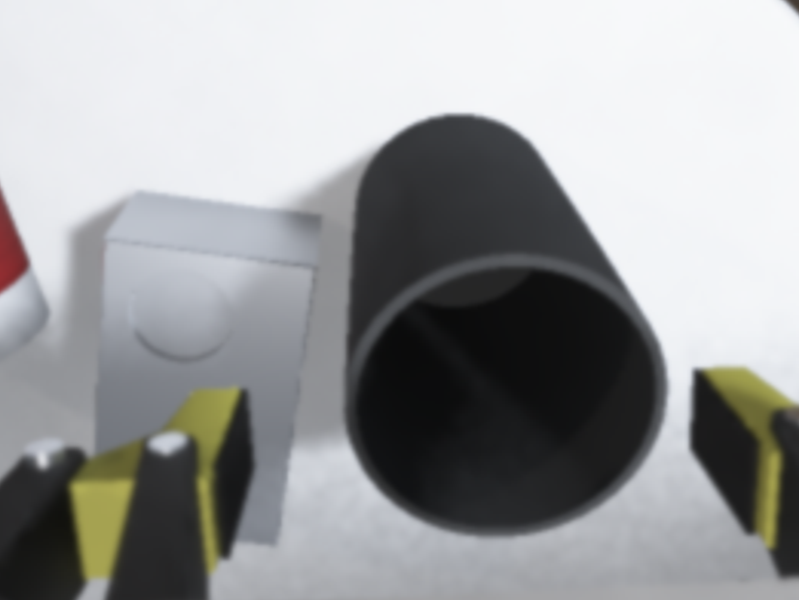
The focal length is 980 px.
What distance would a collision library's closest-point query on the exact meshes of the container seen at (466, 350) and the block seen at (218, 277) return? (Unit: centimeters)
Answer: 0.9
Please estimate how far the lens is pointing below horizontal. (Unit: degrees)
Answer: 65
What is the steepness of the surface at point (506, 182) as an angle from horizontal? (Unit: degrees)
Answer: 89
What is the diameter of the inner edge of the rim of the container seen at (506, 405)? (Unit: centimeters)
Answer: 5.6
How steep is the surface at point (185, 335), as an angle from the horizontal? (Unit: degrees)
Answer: 0
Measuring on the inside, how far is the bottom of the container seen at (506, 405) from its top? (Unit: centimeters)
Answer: 10.1
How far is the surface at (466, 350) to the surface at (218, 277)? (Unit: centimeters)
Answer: 6.8
